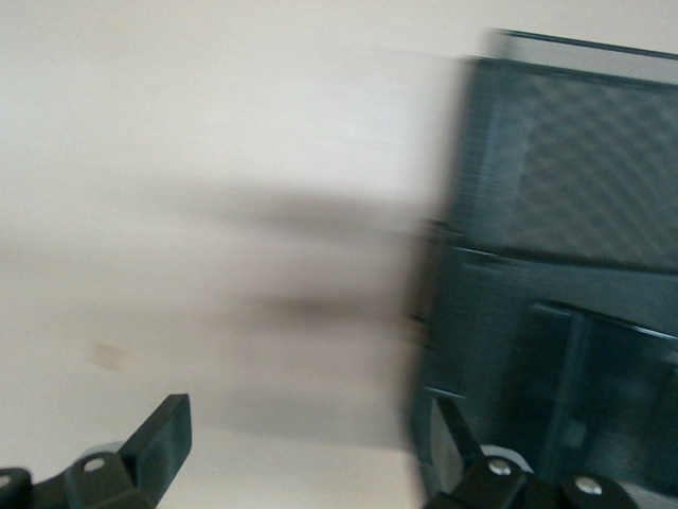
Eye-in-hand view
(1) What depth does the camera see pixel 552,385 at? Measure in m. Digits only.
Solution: 0.249
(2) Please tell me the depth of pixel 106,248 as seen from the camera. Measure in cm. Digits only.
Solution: 35.9
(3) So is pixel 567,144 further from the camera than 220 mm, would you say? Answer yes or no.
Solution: Yes
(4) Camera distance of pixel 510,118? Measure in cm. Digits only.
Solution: 34.0
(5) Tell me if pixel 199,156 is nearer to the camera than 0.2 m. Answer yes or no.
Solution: No
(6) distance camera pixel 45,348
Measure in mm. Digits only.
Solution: 377
